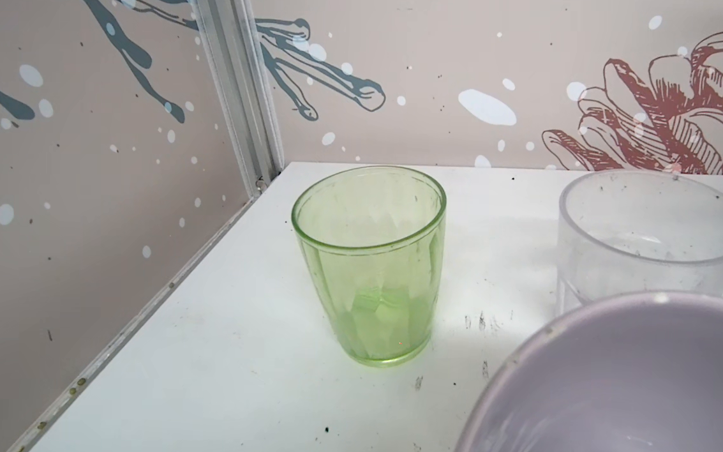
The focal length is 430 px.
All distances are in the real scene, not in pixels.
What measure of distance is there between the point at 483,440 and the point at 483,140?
413 mm

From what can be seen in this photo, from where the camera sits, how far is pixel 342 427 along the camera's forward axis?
0.229 m

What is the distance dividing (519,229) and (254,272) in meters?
0.220

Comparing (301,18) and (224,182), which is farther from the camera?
(224,182)

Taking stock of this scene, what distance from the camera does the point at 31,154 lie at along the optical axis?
320 mm

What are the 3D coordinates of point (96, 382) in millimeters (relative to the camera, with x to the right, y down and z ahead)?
(-163, 91, 283)

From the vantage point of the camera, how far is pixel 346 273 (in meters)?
0.211

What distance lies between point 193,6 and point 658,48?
453 millimetres

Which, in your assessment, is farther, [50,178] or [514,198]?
[514,198]

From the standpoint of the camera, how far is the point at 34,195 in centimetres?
32.2

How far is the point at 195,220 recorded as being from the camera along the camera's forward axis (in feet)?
1.546

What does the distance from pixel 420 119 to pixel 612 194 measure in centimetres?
28.3

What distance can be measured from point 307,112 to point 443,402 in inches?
14.89

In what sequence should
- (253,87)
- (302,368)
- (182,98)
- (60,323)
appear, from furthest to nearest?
(253,87) → (182,98) → (60,323) → (302,368)

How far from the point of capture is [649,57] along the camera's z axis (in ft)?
1.284

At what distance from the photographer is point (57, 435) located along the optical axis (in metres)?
0.255

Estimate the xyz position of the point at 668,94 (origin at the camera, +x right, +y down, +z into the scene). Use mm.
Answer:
(303, -121, 399)

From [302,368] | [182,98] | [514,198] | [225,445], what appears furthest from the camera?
[182,98]

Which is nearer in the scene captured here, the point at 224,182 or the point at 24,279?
the point at 24,279

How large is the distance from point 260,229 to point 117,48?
0.177 metres

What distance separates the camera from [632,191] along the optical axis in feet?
0.737

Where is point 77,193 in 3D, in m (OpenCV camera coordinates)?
(-0.213, -0.022, 0.352)

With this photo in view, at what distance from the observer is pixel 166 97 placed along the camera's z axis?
1.408 feet
